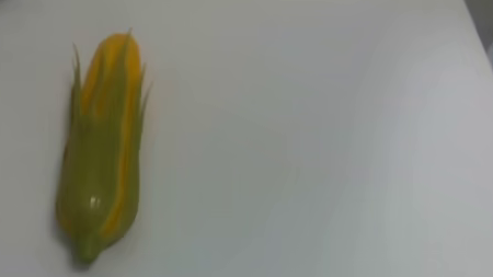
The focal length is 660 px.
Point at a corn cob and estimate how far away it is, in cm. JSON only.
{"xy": [101, 176], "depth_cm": 41.4}
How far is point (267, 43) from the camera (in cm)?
55.2
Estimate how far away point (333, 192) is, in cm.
46.5
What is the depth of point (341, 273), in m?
0.43
